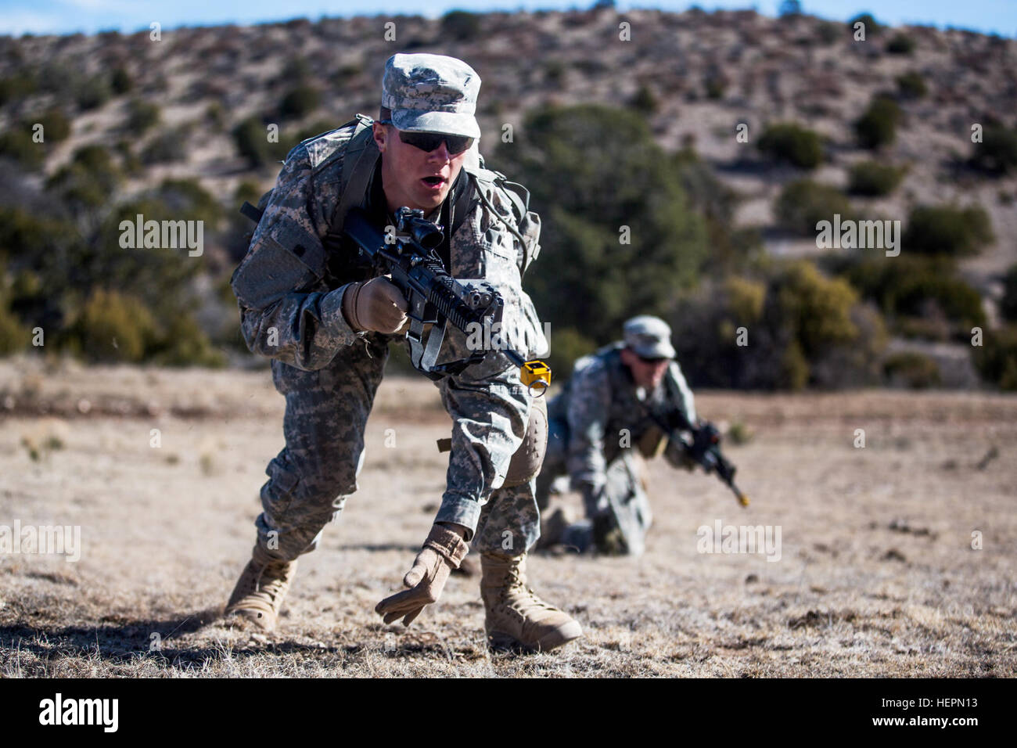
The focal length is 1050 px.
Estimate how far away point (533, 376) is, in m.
3.08
